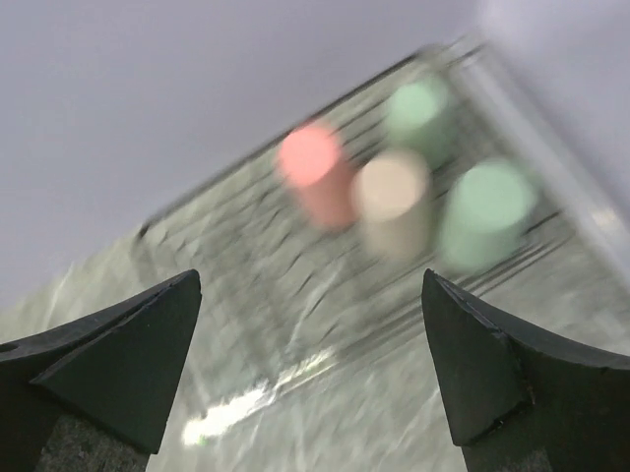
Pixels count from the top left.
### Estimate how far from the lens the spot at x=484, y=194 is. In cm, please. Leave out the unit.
32

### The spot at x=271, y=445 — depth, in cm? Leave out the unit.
46

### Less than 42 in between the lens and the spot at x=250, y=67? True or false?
True

